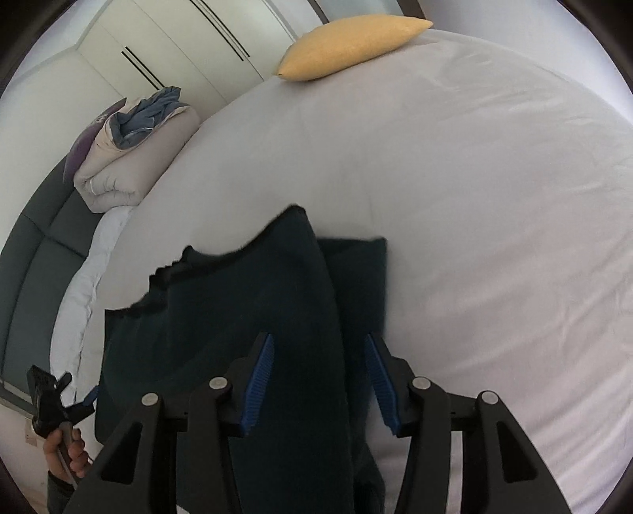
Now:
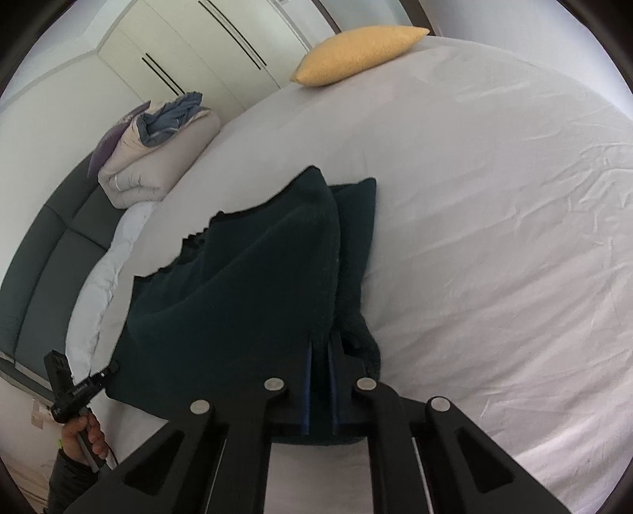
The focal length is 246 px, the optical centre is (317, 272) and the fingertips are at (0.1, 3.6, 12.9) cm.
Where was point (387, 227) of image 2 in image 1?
[404, 318]
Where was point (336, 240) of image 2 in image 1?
[337, 347]
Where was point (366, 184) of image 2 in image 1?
[373, 246]
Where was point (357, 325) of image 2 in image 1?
[364, 463]
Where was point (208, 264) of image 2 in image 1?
[176, 333]
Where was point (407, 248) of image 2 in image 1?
[429, 361]
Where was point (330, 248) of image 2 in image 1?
[329, 360]
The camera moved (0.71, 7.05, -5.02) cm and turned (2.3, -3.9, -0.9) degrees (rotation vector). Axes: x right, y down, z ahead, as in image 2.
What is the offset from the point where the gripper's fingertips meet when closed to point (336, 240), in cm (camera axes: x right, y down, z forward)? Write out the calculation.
Match in image 1: (337, 347)
Lens distortion: small
Without the rotation = (337, 347) rotated by (-2.3, 3.9, 0.9) degrees = (353, 359)
Disparity in y = 359 - 240 = 119 px
Pixels from centre = 359 - 272 = 87 px
Depth = (focal length * move down - pixels from centre * move ahead) / disparity = (246 * 7.05 - 87 * (-5.02)) / 119 = (1734.3 - (-436.74)) / 119 = 2171.04 / 119 = 18.2 cm
Right of the camera = (x - centre x) * depth / focal length = (336 - 317) * 18.2 / 246 = 1.4 cm
Down from the camera = (y - centre y) * depth / focal length = (240 - 272) * 18.2 / 246 = -2.4 cm
Offset = (right, down, depth) - fingertips = (1.4, -2.4, 18.2) - (0.1, 3.6, 12.9) = (1.3, -6.0, 5.3) cm
If I closed now, would that point be between the fingertips? no
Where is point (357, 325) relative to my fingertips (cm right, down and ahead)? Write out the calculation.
Match in image 1: (364, 463)
Lens distortion: too large to triangulate
Estimated depth ~ 13.8 cm
Right of the camera = (x - centre x) * depth / focal length = (357 - 317) * 13.8 / 246 = 2.2 cm
Down from the camera = (y - centre y) * depth / focal length = (325 - 272) * 13.8 / 246 = 3.0 cm
Offset = (right, down, depth) - fingertips = (2.2, 3.0, 13.8) - (0.1, 3.6, 12.9) = (2.1, -0.6, 0.9) cm
If I closed now, would that point be between the fingertips? maybe
